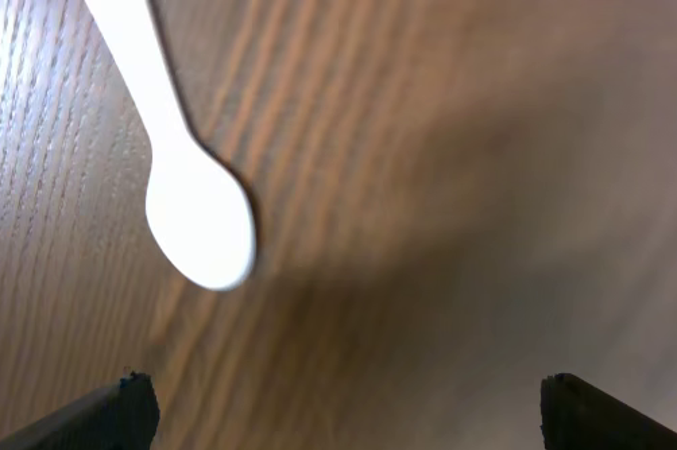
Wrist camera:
forward reach from the gripper tips to the white spoon at 198,210: 7.5 cm
left/right shift for the white spoon at 198,210: 5.0 cm left
wrist frame vert delta from the gripper axis to the white spoon at 198,210: 1.4 cm up
